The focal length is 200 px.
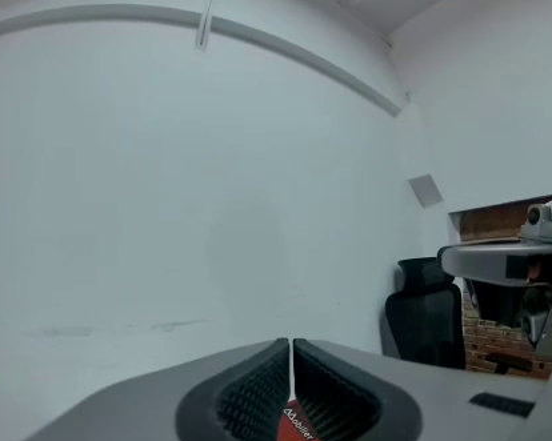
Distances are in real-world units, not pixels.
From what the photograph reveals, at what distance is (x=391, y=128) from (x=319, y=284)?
3.468 ft

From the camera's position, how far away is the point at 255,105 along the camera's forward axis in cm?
65.3

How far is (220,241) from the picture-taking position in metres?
0.525

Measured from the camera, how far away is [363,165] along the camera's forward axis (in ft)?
2.832

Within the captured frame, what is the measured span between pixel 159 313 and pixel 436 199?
1415mm

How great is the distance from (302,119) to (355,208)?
412 millimetres

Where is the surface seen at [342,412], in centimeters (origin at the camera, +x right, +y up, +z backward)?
(2.6, -7.8, -5.7)

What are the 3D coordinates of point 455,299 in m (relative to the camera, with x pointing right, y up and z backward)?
(0.916, -0.381, -0.752)

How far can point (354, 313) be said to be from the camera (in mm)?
693

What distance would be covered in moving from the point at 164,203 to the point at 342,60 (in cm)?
107.7

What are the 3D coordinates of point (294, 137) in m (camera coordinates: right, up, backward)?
(0.062, 0.299, -0.703)

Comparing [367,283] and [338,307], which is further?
[367,283]

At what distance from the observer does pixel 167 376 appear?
2.47 inches

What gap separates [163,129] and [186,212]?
245 millimetres

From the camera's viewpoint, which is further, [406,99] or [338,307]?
[406,99]

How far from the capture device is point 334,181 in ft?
2.478

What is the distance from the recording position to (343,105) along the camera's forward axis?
0.883 meters

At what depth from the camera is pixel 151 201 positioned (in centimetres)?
46.3

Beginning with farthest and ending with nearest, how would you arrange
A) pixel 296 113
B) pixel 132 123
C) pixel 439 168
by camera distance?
pixel 439 168 → pixel 296 113 → pixel 132 123

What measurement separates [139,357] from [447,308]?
1.251m

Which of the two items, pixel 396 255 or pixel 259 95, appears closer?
pixel 259 95

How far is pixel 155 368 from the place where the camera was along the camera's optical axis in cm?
38.3

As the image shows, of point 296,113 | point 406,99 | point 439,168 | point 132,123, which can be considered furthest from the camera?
point 406,99
